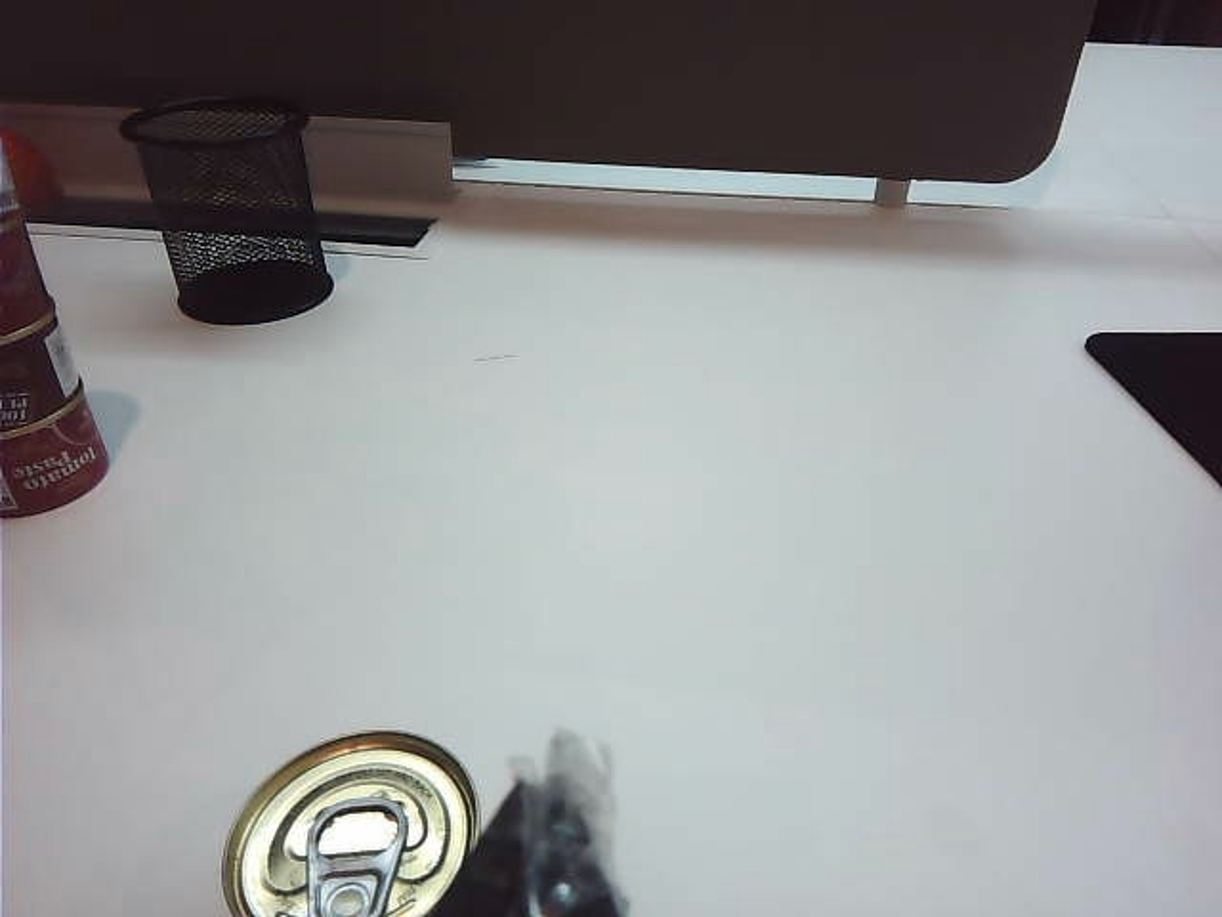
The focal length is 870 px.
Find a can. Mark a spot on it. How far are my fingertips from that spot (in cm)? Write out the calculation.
Where the fingertips would meet: at (540, 794), depth ≈ 9.6 cm
Can: at (363, 830), depth ≈ 19.4 cm
Forward = object depth - fingertip depth = 19.4 - 9.6 = 9.8 cm
Right of the fingertips ≈ -4.9 cm
Down from the fingertips ≈ 4.6 cm
Straight-line distance = sqrt(forward^2 + right^2 + down^2) = sqrt(9.8^2 + (-4.9)^2 + 4.6^2) = 11.9 cm
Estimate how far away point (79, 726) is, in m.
0.258
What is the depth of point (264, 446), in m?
0.380
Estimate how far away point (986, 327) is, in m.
0.487
